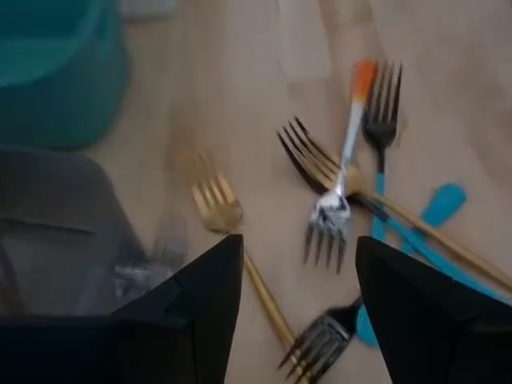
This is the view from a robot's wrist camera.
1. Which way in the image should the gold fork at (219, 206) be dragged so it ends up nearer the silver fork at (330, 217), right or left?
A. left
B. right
B.
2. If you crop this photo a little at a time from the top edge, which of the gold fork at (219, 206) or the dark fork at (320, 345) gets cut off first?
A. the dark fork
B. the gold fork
B.
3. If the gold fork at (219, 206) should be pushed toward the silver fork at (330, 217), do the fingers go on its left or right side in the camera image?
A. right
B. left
B.
